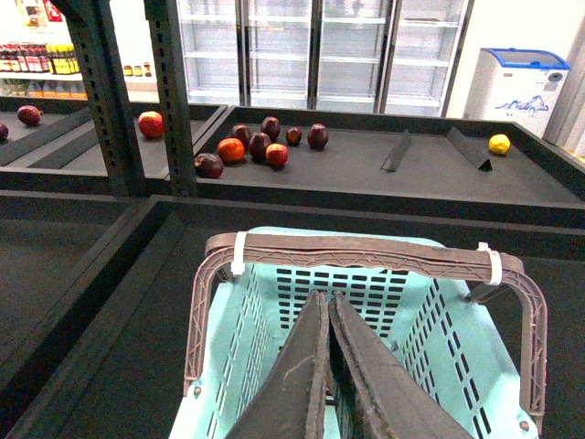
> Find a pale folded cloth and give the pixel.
This photo doesn't show any pale folded cloth.
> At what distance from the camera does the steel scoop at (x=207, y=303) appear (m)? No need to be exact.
I can't spot any steel scoop.
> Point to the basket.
(x=448, y=312)
